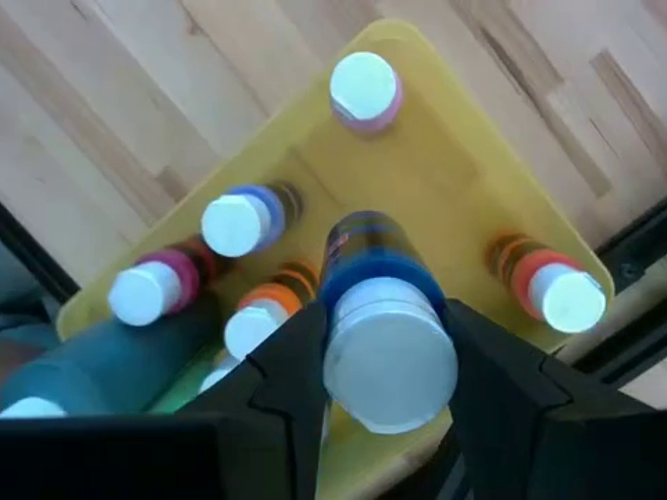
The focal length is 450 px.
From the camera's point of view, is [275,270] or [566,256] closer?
[566,256]

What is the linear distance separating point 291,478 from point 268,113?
25.5cm

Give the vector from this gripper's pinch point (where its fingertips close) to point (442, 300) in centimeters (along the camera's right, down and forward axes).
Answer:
(1.2, -0.6, -0.2)

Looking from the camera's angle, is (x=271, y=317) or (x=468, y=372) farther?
(x=271, y=317)

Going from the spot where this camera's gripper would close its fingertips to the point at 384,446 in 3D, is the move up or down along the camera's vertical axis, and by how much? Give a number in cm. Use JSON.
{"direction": "down", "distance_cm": 10.3}

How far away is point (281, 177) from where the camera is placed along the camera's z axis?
0.29 meters

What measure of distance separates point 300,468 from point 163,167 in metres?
0.27

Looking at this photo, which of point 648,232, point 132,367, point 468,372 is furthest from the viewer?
point 648,232

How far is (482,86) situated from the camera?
27.0 centimetres

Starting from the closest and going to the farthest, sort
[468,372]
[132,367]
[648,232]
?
[468,372], [132,367], [648,232]

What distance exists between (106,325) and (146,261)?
36 mm

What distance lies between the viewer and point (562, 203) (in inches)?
10.94

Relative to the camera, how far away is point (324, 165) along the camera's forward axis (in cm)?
29.1

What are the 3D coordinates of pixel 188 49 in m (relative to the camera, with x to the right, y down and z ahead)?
(-0.091, -0.127, 0.286)

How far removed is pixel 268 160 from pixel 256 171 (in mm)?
11

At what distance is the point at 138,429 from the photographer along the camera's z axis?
35 millimetres

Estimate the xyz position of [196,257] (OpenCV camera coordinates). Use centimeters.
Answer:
(-7.5, 0.4, 25.2)

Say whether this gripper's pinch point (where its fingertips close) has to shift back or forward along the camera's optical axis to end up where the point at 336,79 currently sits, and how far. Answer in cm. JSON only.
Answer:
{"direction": "forward", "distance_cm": 7.4}

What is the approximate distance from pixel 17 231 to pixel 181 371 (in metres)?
0.18

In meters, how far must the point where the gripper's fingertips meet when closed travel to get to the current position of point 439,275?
0.20

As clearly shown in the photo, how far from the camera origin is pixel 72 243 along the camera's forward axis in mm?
321

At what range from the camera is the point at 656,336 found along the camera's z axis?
0.27m

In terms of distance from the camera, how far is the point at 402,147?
0.28 metres

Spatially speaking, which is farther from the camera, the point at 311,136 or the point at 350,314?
the point at 311,136

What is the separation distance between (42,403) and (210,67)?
209mm

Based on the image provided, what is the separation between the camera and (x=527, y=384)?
67 mm

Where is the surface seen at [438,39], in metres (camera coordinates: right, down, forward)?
(0.063, -0.127, 0.268)
